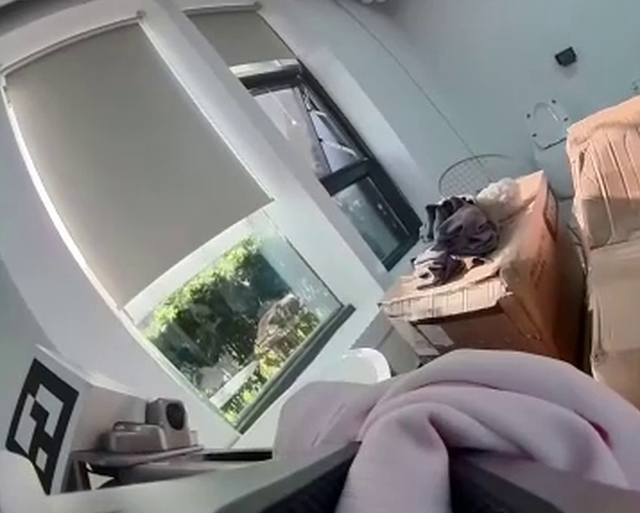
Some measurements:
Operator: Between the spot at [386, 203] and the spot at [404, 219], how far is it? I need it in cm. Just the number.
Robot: 17
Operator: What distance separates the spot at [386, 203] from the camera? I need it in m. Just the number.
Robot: 1.92
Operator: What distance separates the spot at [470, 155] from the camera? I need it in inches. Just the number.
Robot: 83
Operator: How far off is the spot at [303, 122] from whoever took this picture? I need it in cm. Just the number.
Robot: 190
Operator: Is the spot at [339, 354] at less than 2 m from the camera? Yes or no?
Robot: Yes.
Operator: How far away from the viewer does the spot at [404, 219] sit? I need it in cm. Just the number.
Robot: 189
